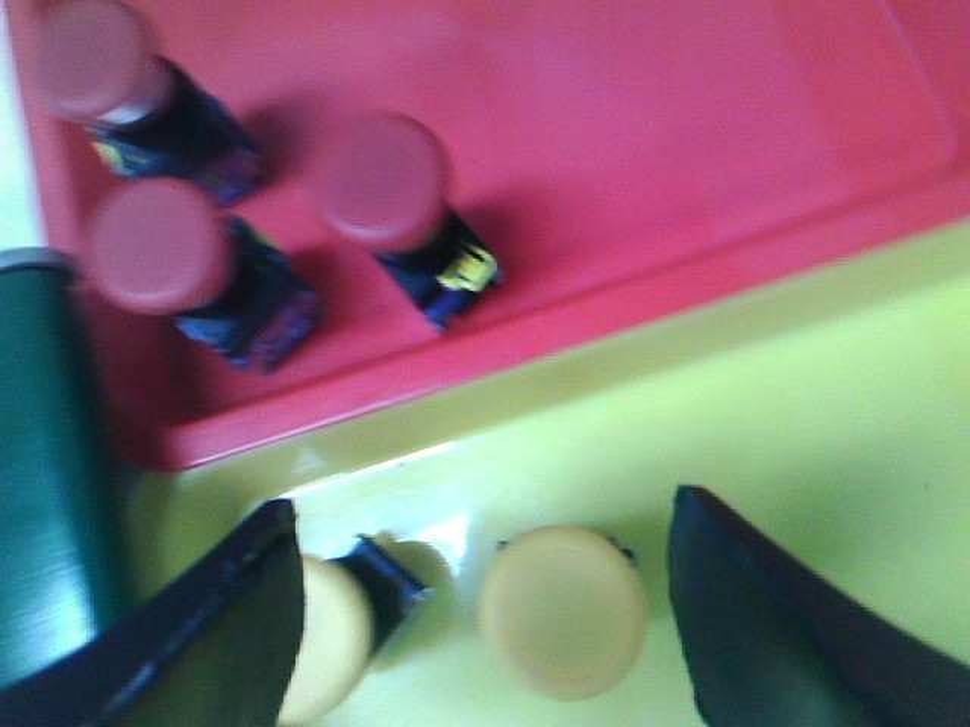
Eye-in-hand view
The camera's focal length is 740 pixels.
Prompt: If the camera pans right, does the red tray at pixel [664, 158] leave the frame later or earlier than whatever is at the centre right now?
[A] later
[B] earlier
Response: A

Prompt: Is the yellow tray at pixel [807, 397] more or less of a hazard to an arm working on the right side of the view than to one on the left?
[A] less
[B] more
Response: B

